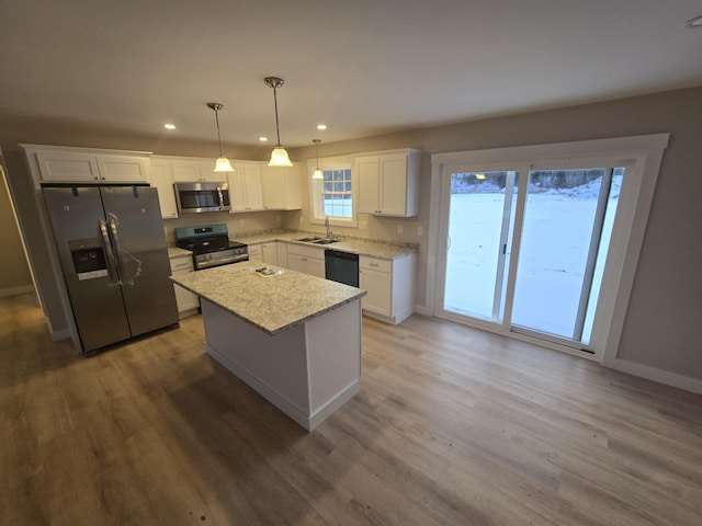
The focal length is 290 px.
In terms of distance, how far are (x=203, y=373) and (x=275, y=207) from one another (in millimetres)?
3061

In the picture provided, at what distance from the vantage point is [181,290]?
153 inches

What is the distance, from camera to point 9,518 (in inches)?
61.6

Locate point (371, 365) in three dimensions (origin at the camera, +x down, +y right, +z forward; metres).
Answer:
(1.04, 0.21, 2.90)

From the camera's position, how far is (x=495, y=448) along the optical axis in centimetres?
196

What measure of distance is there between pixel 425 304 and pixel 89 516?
3.59 metres

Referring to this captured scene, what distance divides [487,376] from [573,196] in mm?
2012

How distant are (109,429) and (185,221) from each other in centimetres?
302

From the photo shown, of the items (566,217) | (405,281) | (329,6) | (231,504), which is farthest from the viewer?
(405,281)

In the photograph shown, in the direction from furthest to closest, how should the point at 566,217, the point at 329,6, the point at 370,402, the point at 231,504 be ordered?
the point at 566,217, the point at 370,402, the point at 231,504, the point at 329,6

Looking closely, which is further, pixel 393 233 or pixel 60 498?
pixel 393 233

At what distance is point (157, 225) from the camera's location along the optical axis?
133 inches

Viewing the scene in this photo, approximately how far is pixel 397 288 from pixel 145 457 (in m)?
2.84

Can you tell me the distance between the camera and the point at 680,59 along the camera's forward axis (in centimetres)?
171

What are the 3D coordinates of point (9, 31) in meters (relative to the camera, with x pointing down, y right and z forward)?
(-1.07, -1.58, 1.32)

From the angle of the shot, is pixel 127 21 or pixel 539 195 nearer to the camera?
pixel 127 21

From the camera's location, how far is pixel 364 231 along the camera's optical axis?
4504mm

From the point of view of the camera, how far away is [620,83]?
6.90ft

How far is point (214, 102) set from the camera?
245 centimetres

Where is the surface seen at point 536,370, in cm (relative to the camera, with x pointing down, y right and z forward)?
(105, 181, 278)

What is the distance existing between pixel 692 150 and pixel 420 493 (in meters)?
3.22

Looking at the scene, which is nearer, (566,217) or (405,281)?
(566,217)

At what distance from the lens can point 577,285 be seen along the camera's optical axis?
306cm
